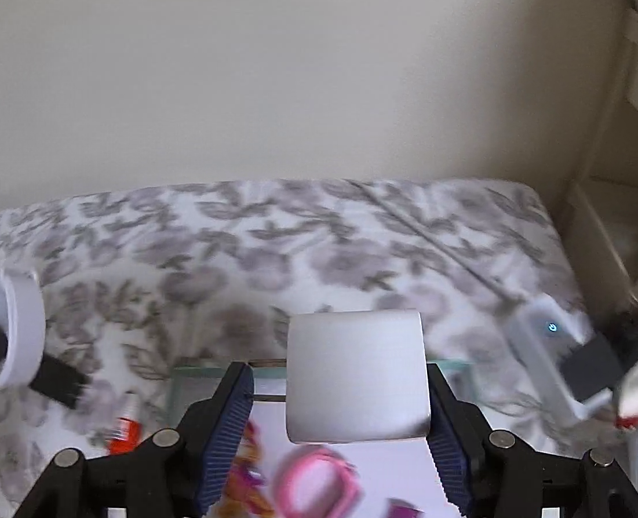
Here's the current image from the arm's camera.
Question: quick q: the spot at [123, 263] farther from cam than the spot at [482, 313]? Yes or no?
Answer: Yes

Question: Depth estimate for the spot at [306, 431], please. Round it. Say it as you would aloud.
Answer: Ten centimetres

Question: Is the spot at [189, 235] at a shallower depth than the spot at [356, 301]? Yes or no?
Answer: No

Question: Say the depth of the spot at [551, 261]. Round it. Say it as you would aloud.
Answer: Thirty-three centimetres

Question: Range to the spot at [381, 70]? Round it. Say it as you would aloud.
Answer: Thirty-five centimetres

